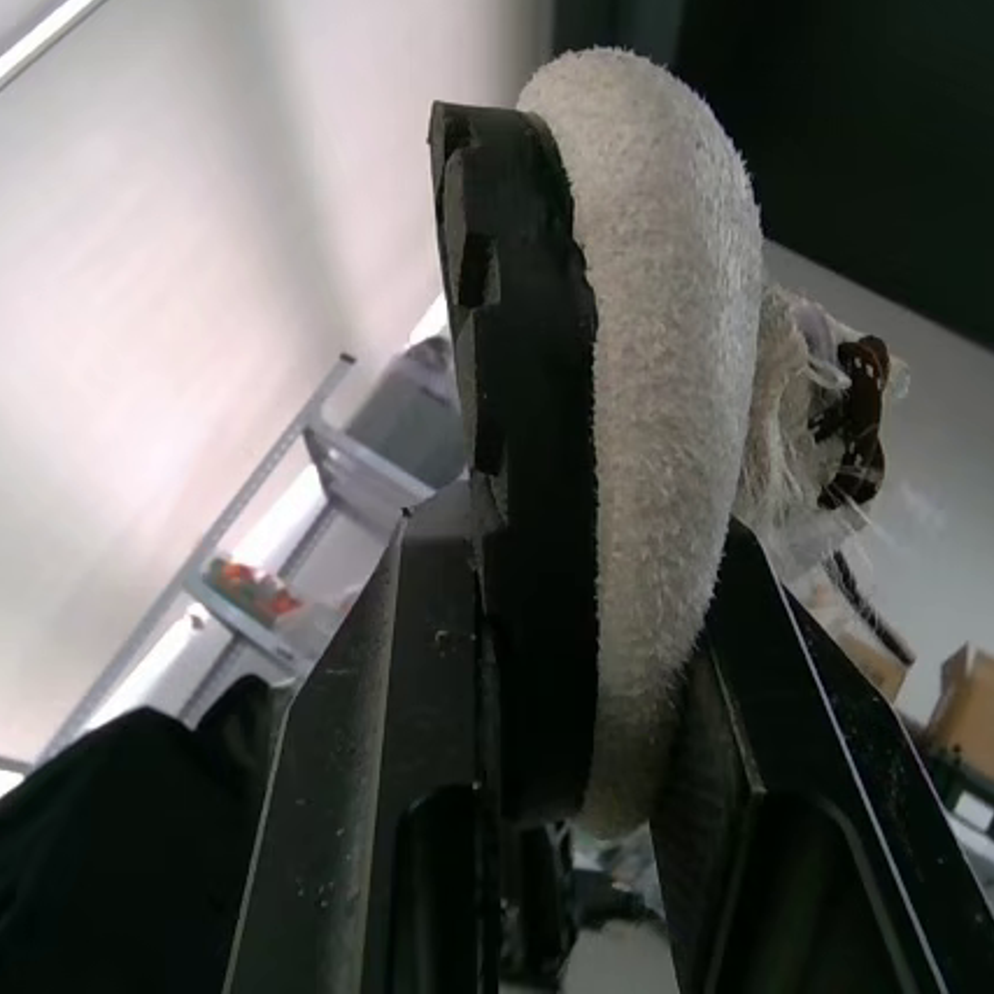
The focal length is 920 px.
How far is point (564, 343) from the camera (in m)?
0.071
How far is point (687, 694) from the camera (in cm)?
7.0
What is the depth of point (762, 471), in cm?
10.8
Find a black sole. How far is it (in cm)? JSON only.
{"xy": [522, 313], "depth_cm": 7.2}
